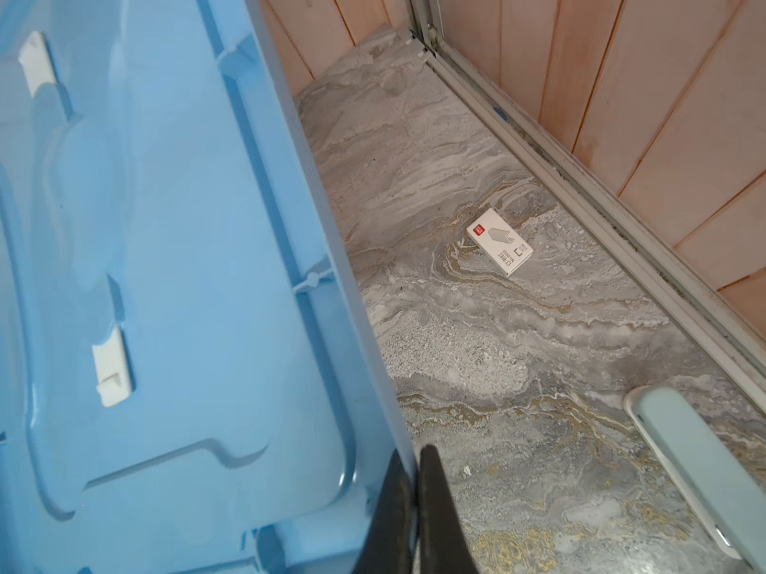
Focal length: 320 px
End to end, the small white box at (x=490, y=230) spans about 5.7 cm.
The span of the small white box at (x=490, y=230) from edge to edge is 3.1 cm.
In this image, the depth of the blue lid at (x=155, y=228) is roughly 12.1 cm.
